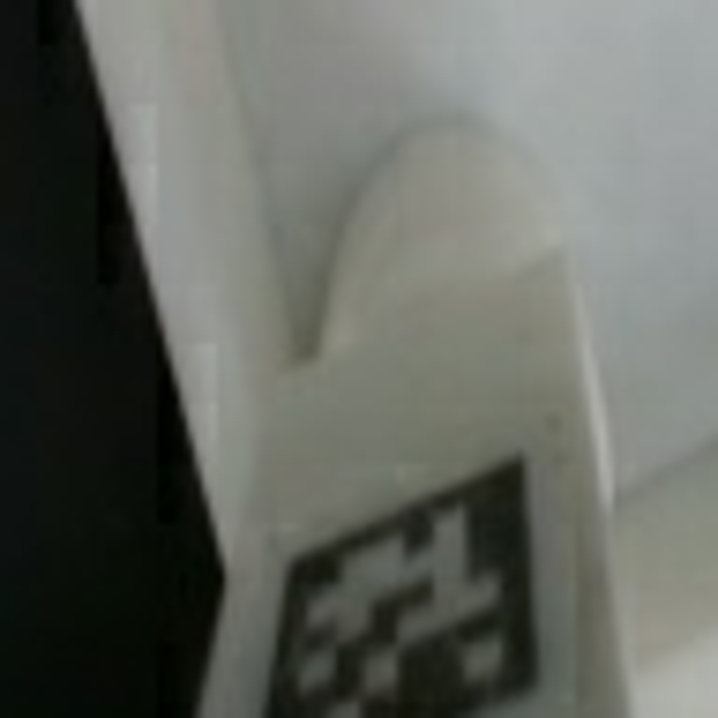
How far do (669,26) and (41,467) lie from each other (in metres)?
0.087

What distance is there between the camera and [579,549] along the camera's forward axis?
8.8cm

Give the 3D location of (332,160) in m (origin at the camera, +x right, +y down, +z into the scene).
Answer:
(-0.003, -0.014, 0.150)

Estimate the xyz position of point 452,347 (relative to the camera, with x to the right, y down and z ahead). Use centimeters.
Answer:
(0.9, -0.1, 11.5)

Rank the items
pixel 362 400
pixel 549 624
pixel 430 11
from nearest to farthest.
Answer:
pixel 549 624 < pixel 362 400 < pixel 430 11

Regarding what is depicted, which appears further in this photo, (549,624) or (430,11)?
(430,11)

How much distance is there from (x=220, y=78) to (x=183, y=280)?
0.080ft

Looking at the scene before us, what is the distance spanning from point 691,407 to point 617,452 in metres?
0.011

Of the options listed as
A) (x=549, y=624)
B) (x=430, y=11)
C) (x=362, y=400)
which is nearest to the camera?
(x=549, y=624)

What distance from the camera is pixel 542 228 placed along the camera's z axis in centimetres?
14.3

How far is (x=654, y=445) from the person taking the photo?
6.11 inches

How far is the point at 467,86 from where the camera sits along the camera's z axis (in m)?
0.147

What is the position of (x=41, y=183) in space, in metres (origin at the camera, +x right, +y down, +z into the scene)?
(-0.039, -0.012, 0.154)

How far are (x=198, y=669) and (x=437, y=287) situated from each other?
0.057m

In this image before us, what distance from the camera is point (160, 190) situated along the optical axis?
0.124 meters

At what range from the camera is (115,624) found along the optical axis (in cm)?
16.6

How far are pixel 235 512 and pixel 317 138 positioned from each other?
0.104 ft

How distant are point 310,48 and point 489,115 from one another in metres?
0.023

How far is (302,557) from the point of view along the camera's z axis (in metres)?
0.102

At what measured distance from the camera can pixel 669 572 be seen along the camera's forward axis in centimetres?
14.3

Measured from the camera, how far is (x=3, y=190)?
15.4 cm

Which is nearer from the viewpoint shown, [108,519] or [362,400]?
[362,400]
